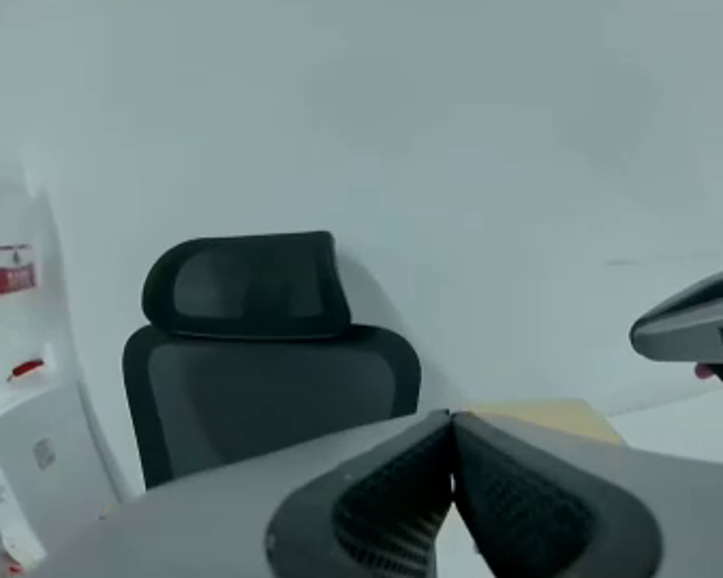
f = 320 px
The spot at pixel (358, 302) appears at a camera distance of 0.612 m.
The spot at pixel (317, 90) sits 0.552 m from the camera.
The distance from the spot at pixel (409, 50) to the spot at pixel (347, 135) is 0.204 m.
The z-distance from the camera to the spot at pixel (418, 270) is 0.581 m.
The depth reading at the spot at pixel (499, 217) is 0.536 m.
